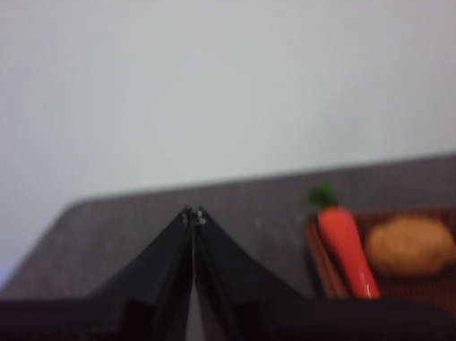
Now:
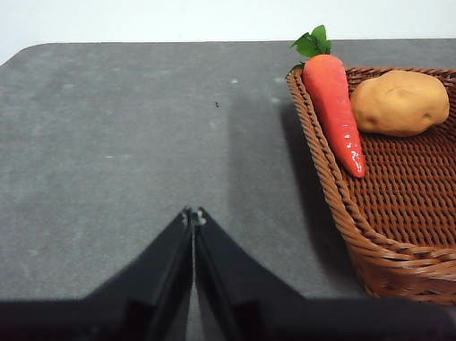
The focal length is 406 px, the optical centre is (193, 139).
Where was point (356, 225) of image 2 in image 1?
out of view
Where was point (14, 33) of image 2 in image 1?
[57, 192]
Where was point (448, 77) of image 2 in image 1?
[450, 214]
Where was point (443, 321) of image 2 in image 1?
on the gripper
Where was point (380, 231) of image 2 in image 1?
out of view
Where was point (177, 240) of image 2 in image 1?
on the gripper
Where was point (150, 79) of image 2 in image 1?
hidden
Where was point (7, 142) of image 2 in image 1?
hidden
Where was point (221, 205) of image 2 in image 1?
out of view
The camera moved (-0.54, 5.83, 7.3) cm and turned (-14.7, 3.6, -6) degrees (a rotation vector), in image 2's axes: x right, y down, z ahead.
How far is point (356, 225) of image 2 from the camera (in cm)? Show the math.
Same point in image 1: out of view, so can't triangulate
Depth ≈ 23.2 cm
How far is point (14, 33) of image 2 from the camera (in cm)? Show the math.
Same point in image 1: (57, 192)
Lens distortion: small
Corrected for the turn = (57, 192) rotated by (14.7, -3.6, 6) degrees = (28, 71)
Disparity in y = 71 - 33 = 38 px
Pixels from centre = 71 - 139 = -68 px
Depth = (focal length × move down - pixels from centre × move ahead) / disparity = (406 × 5.83 - (-68) × 7.3) / 38 = (2366.98 - (-496.4)) / 38 = 2863.38 / 38 = 75.4 cm
